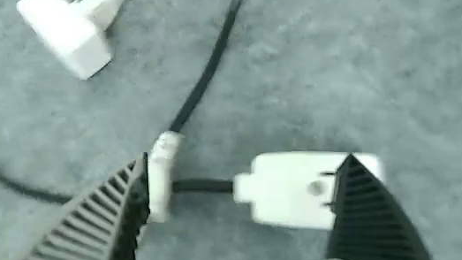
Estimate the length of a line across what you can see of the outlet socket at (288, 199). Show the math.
Real size ≈ 3.0 cm
Edge pixels: (287, 226), (291, 152)
Size in pixels = √((291 − 287)² + (226 − 152)²) = 74 px
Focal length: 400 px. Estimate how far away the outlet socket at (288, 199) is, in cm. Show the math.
Depth = focal length × real size ÷ size in pixels = 400 × 3.0 ÷ 74 = 16.2 cm
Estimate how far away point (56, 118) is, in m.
0.206
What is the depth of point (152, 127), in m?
0.198
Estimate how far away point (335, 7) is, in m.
0.215
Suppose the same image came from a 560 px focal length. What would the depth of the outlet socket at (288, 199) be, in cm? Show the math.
Depth = focal length × real size ÷ size in pixels = 560 × 3.0 ÷ 74 = 22.7 cm
